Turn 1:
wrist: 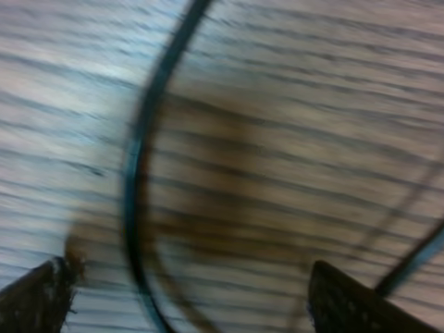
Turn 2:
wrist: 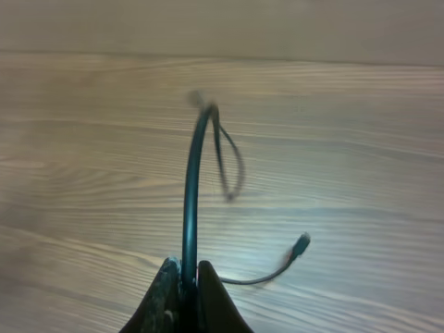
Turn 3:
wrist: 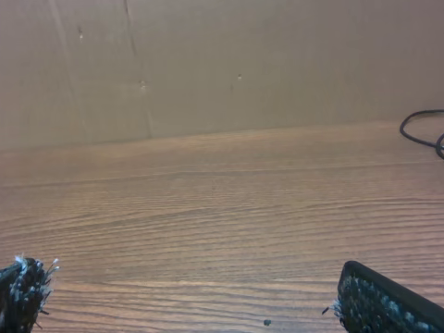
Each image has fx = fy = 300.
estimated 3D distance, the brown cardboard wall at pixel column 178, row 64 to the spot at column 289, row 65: 21.3 centimeters
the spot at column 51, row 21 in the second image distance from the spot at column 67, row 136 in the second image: 22.9 centimeters
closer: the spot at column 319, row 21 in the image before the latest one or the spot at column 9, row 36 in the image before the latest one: the spot at column 319, row 21 in the image before the latest one
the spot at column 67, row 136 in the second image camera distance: 53.0 centimeters
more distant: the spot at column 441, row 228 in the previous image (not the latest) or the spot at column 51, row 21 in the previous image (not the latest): the spot at column 51, row 21 in the previous image (not the latest)
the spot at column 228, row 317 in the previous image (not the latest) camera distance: 6.1 centimeters
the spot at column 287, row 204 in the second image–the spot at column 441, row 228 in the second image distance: 19.7 centimeters
